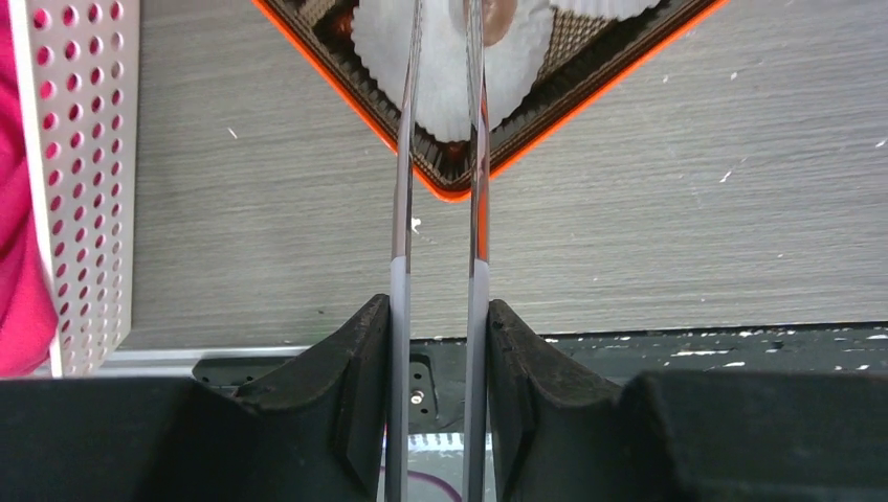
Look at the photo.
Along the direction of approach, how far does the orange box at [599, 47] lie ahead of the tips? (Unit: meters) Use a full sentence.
Measured along the approach axis, the fingertips are short of the orange box at [599, 47] by 0.130 m.
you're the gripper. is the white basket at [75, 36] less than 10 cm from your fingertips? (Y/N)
N
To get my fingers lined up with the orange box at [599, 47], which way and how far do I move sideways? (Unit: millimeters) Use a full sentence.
In the left-right direction, the orange box at [599, 47] is displaced from the claw by 77 mm right.
